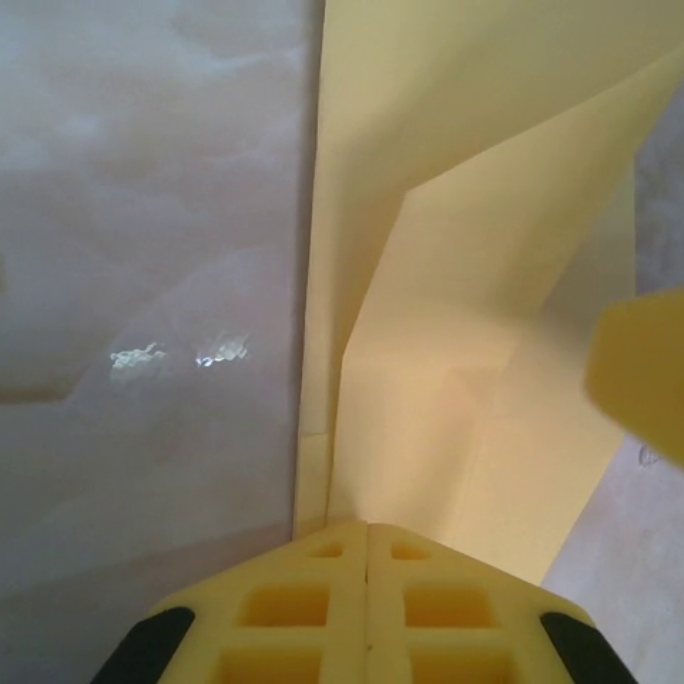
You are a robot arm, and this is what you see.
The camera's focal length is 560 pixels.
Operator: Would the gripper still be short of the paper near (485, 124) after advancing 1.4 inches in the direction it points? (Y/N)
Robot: Y
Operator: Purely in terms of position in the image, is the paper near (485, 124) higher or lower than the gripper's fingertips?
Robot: higher
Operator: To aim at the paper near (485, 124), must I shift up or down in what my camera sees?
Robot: up
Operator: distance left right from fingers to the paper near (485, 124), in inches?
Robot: 1 inch to the right
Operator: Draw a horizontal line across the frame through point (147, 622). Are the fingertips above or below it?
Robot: above
